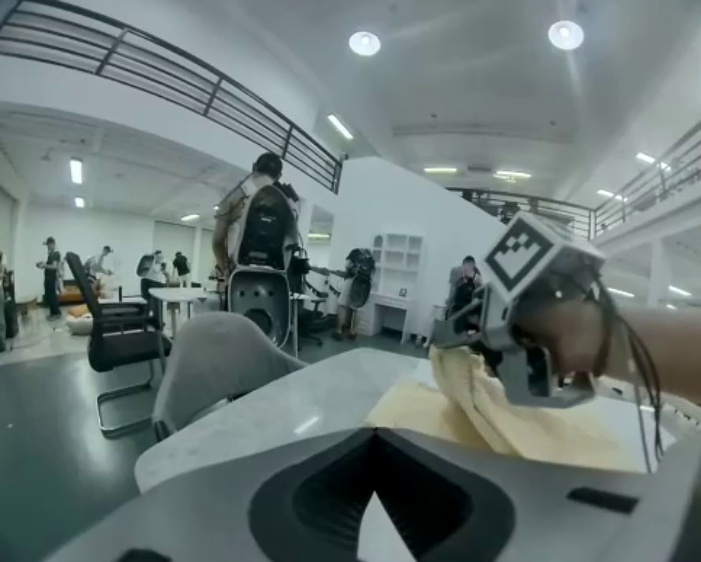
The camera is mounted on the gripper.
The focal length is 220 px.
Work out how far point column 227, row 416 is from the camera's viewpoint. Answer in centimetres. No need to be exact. 27 centimetres
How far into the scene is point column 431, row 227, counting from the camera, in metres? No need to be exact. 3.87 metres
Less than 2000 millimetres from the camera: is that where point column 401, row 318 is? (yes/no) no
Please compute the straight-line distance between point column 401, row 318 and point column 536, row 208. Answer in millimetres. 4460 millimetres
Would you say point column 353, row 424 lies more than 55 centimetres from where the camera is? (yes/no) no
